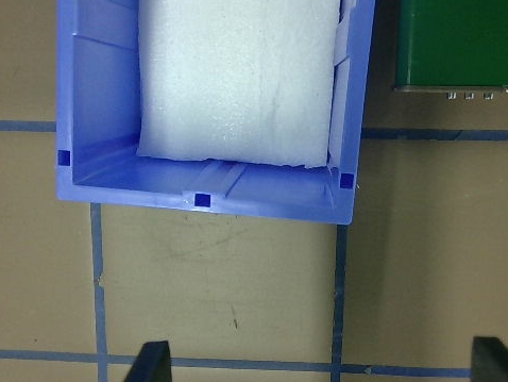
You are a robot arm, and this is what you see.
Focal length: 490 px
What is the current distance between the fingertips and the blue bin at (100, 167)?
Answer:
roughly 10.2in
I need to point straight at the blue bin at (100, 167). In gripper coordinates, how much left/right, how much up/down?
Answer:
left by 5.8in, then up by 1.6in
